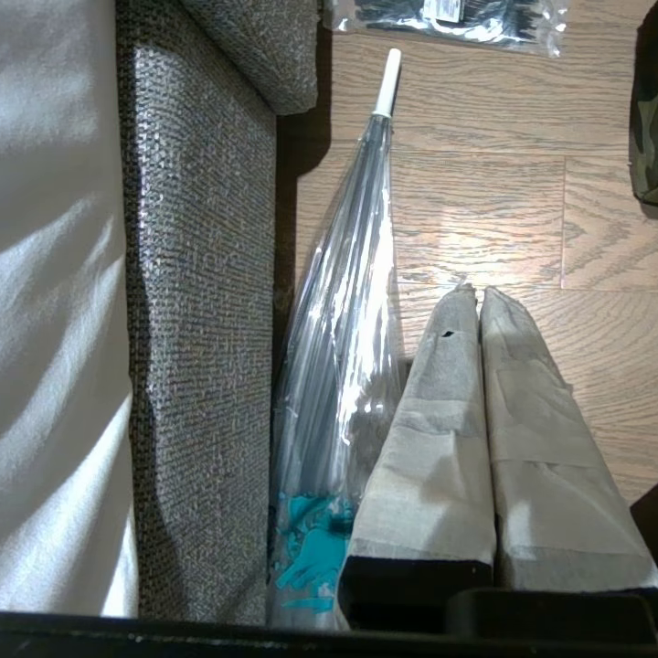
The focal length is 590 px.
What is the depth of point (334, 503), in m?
0.50
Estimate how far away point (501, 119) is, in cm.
58.7
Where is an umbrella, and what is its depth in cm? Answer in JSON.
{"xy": [340, 385], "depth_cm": 52.3}
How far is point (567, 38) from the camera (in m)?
0.58
